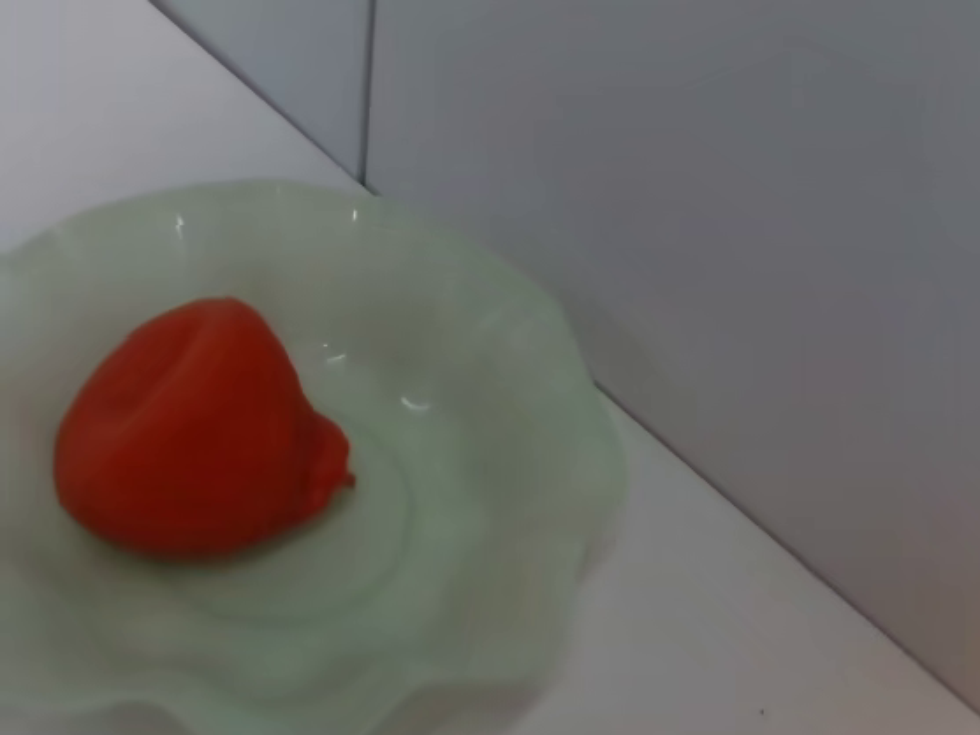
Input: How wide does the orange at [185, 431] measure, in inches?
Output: 3.0 inches
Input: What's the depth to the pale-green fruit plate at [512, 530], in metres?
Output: 0.362 metres
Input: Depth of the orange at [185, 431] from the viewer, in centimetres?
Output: 31.3 centimetres
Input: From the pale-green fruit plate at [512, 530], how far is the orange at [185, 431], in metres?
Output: 0.110 metres
